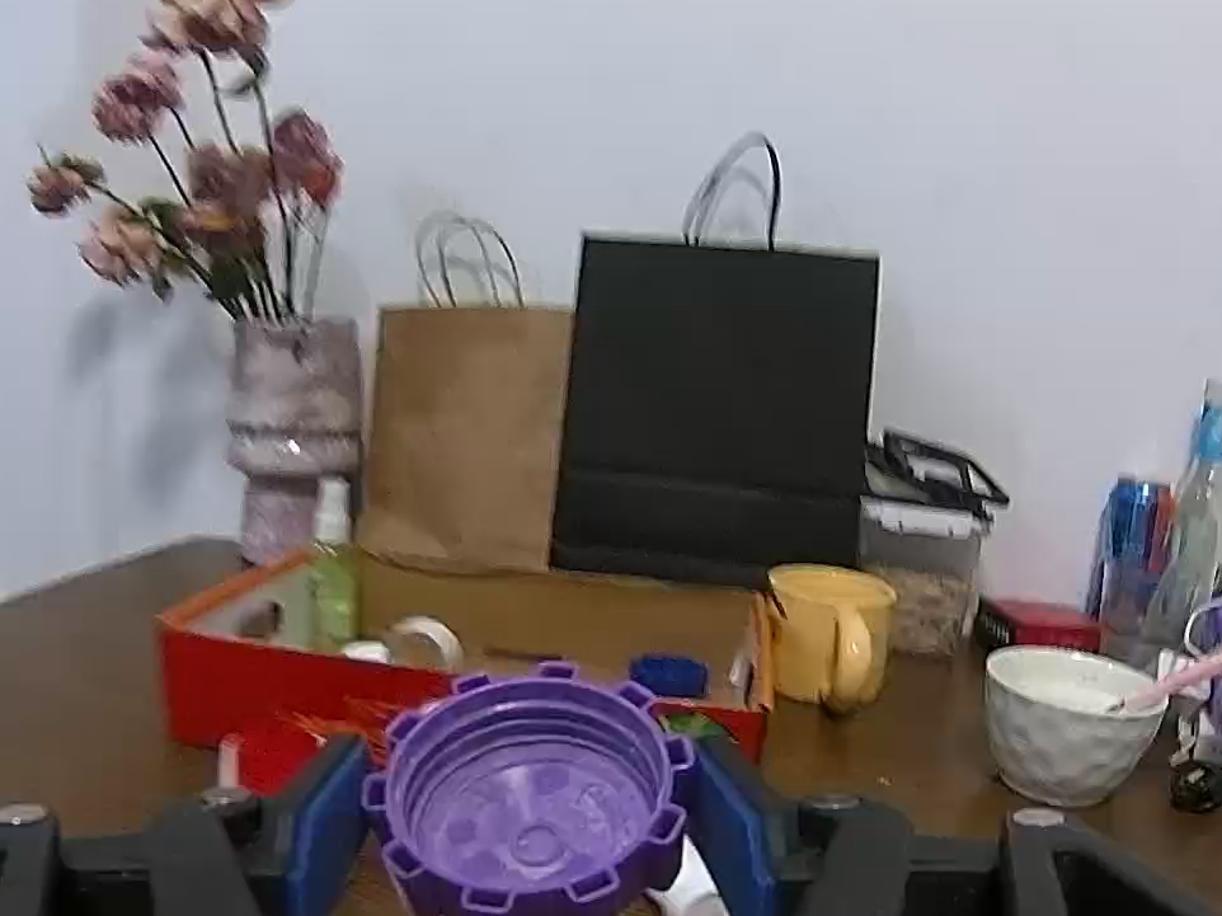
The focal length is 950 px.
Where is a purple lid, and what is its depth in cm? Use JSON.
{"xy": [529, 804], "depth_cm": 13.4}
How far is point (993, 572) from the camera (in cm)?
81.8
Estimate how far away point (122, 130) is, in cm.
80.0
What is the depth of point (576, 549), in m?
0.81
